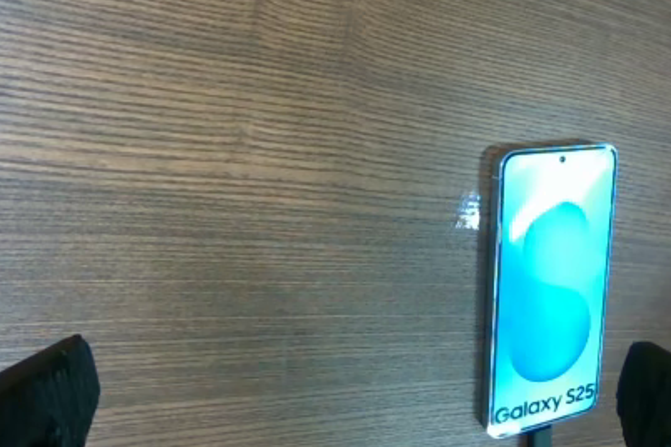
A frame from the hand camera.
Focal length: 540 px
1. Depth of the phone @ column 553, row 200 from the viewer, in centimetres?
25.8
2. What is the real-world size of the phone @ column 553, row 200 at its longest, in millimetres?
145
